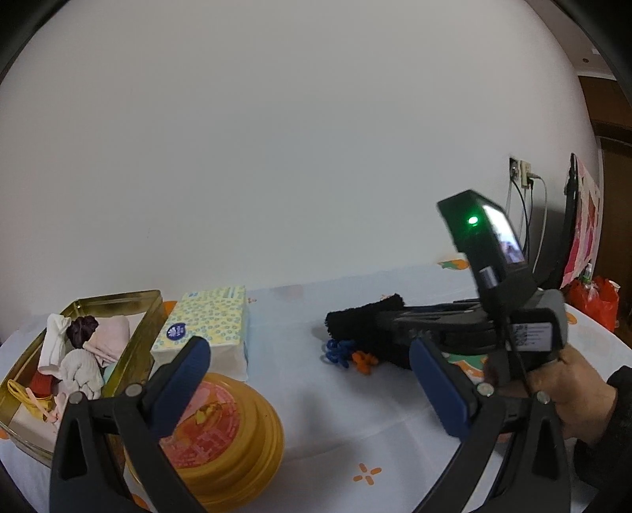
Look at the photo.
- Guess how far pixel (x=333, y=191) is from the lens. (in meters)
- 0.386 meters
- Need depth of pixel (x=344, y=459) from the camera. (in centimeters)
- 13.2 centimeters
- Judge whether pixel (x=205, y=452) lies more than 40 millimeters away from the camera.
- yes
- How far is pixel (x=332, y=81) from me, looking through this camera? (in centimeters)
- 31.1 centimeters
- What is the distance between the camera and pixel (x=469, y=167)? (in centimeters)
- 43.7 centimeters
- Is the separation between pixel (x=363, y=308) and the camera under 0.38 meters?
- yes
